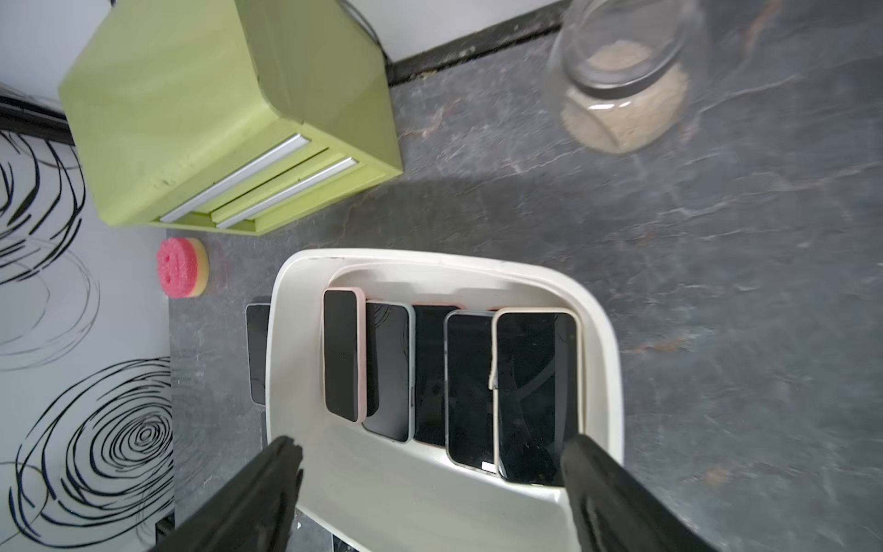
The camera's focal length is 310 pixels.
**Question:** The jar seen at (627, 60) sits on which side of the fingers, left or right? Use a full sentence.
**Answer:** Measured against the claw, the jar seen at (627, 60) lies right.

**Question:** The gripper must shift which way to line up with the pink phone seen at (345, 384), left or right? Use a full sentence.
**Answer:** To reach the pink phone seen at (345, 384), the hand has to go left.

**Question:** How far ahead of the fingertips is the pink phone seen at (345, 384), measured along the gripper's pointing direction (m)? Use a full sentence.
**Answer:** Measured along the approach axis, the fingertips are short of the pink phone seen at (345, 384) by 0.216 meters.

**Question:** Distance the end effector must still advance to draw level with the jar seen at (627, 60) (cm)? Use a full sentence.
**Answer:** The approach depth from the fingertips to the jar seen at (627, 60) is about 15.0 centimeters.

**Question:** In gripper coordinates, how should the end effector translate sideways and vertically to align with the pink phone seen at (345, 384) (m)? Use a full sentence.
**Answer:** The sideways and vertical offset from the gripper's axis to the pink phone seen at (345, 384) is 0.108 meters left and 0.190 meters down.

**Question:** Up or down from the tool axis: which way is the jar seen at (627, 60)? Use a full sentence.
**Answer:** For pointing at the jar seen at (627, 60), the required vertical shift in the end effector's frame is up.

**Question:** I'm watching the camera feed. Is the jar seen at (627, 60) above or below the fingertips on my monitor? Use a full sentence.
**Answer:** The jar seen at (627, 60) appears above the fingertips in the picture.

